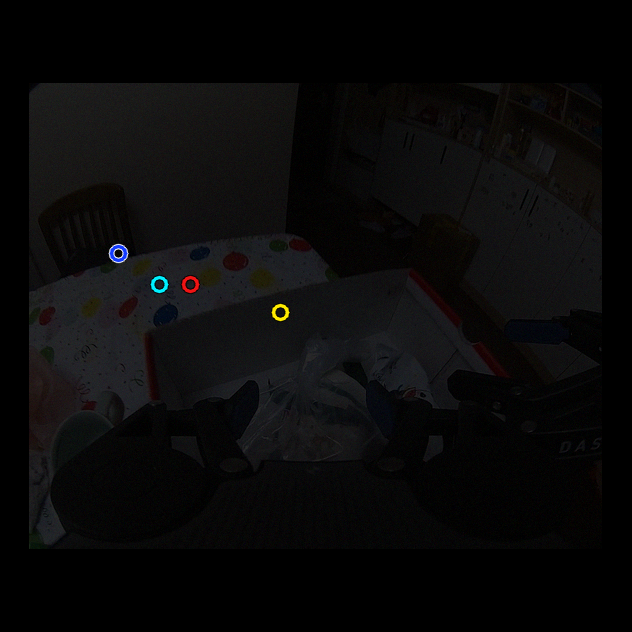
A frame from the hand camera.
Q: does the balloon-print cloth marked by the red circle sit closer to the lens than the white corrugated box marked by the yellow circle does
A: no
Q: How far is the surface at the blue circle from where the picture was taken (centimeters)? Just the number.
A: 77
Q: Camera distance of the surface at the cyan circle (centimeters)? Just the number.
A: 36
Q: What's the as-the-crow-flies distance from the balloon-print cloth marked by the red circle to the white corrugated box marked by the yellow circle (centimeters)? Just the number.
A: 21
